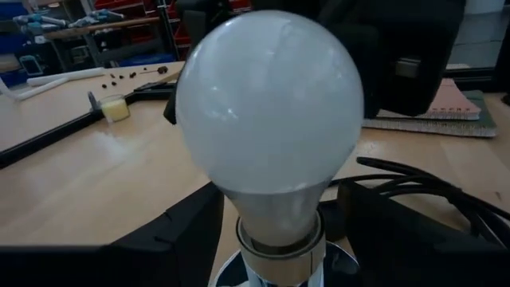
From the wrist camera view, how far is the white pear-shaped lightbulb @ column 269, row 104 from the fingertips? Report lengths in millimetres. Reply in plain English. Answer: Straight-line range from the fingertips to the white pear-shaped lightbulb @ column 269, row 104: 56 millimetres.
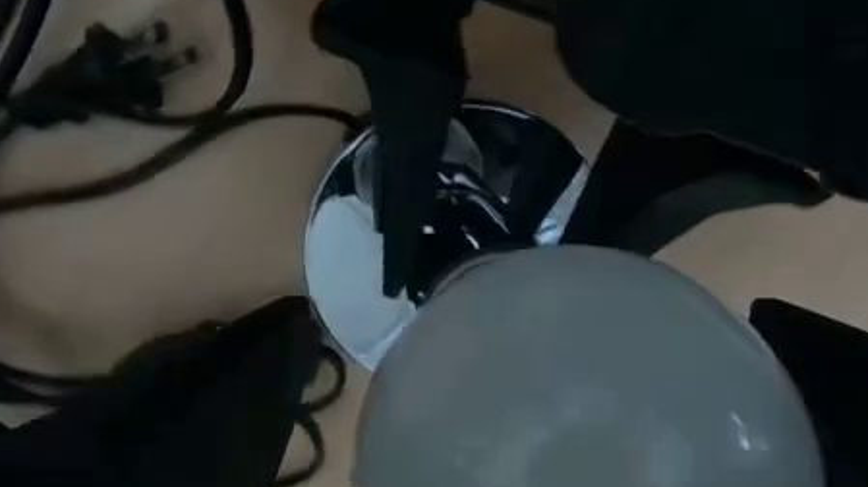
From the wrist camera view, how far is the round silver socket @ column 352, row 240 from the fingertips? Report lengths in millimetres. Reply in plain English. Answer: Straight-line range from the fingertips to the round silver socket @ column 352, row 240: 105 millimetres.
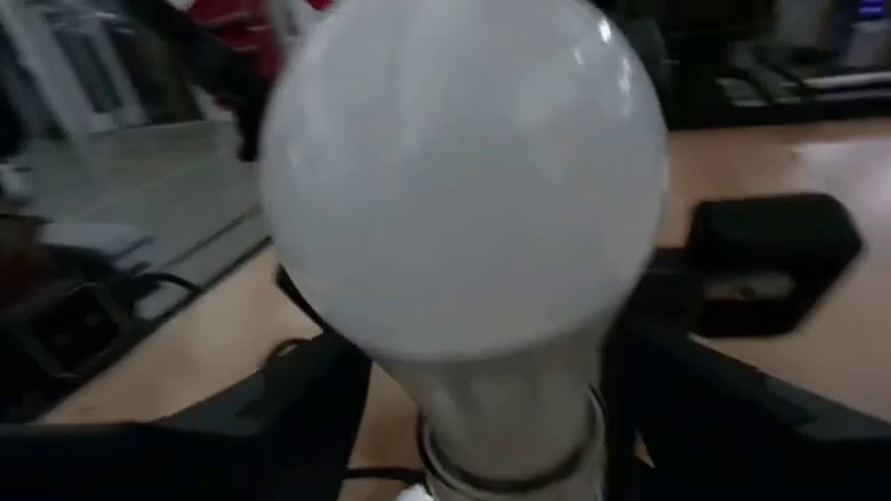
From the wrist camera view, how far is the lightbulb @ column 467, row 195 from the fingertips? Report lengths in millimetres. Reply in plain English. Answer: Straight-line range from the fingertips to the lightbulb @ column 467, row 195: 60 millimetres.
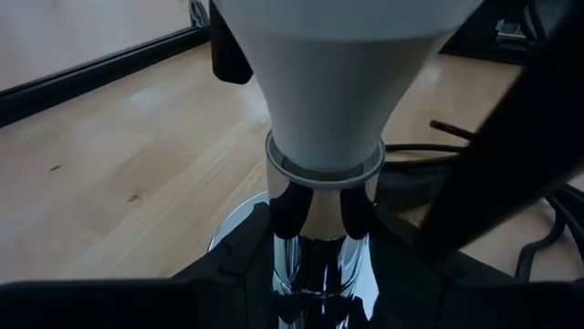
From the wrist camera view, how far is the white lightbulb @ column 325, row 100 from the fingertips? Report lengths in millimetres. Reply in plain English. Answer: Straight-line range from the fingertips to the white lightbulb @ column 325, row 100: 55 millimetres.
